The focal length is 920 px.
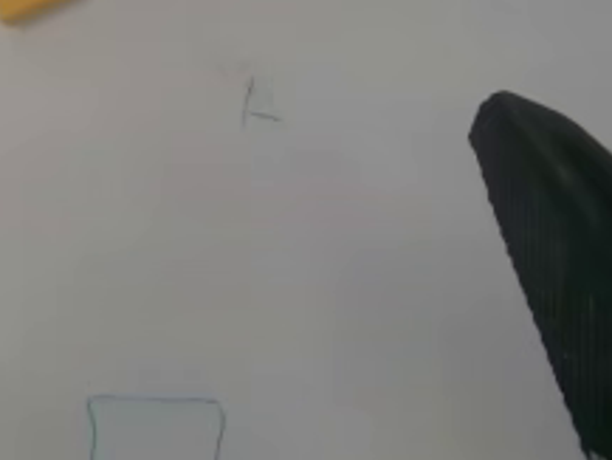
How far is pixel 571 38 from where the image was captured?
0.355 meters

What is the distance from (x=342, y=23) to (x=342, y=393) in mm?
135

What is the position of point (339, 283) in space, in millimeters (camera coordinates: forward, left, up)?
(352, -10, -19)

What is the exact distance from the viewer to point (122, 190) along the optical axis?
33.9cm

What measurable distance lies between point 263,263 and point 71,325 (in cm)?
7.5

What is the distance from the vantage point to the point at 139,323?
1.127 feet

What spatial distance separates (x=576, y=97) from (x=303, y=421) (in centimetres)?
15.2

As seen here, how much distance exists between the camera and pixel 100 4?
333 mm

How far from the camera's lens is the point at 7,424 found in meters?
0.340

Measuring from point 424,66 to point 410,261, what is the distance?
7.1 centimetres

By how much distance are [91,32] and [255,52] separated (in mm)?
61

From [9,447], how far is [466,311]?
176mm

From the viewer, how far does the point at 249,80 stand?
342mm

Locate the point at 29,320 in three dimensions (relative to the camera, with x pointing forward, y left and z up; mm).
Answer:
(338, 104, -35)

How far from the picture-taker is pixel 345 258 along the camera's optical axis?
1.152 ft

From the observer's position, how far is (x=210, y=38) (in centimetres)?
33.9

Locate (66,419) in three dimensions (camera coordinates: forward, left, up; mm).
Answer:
(343, 90, -72)

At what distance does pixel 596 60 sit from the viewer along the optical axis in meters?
0.357
